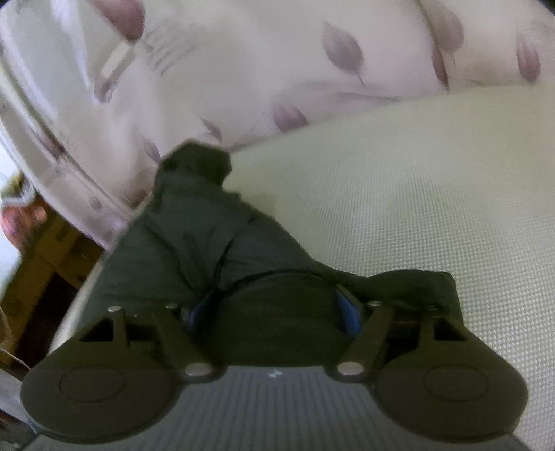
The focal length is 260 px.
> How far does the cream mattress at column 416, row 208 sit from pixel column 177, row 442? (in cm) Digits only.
21
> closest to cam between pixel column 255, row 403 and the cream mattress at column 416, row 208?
pixel column 255, row 403
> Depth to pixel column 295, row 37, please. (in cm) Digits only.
29
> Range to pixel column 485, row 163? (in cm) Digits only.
17
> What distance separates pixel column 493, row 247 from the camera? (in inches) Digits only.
5
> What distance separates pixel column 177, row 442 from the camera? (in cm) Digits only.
4
